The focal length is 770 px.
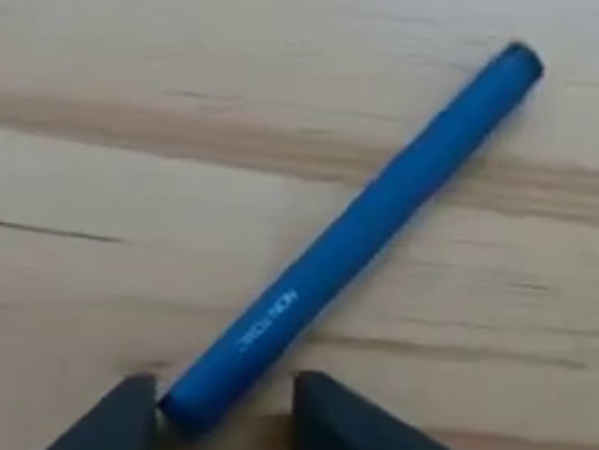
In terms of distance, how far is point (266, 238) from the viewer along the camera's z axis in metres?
0.112

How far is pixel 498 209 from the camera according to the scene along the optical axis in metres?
0.119

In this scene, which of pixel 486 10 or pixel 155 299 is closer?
pixel 155 299

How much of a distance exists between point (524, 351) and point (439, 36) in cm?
5.0

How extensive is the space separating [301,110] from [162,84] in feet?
0.071

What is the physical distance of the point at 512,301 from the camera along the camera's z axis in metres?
0.115

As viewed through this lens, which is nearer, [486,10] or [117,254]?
[117,254]

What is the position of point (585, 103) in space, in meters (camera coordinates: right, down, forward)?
(0.042, -0.018, 0.126)

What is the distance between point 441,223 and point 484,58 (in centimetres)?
2.8

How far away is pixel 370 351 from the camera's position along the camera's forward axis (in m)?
0.110

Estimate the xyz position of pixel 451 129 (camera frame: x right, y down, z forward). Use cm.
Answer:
(2.1, -1.4, 11.6)

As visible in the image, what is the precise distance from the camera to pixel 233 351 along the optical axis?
0.334 ft

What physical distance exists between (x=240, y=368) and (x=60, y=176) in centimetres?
3.9

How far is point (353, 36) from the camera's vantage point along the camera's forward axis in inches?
4.89

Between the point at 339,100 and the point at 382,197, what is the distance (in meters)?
0.018

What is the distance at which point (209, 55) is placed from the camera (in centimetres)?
12.0

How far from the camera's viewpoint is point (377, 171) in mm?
118

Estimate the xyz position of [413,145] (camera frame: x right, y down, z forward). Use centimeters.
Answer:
(1.6, -1.1, 11.6)

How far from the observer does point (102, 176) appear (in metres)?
0.112

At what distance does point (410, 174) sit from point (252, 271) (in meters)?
0.026
